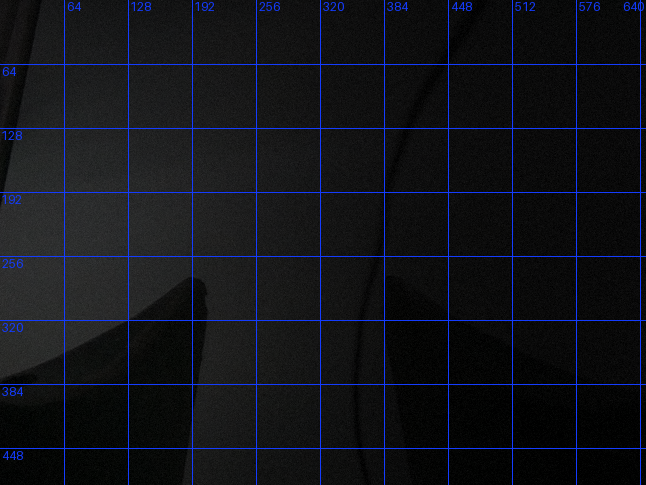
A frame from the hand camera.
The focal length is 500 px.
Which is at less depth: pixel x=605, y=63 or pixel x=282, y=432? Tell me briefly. Pixel x=282, y=432 is closest.
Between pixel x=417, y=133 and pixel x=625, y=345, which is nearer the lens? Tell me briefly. Pixel x=625, y=345, I think.
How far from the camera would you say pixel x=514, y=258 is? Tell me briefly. 9.9 inches.
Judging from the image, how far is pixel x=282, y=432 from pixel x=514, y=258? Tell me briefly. Roughly 5.5 inches in a straight line.
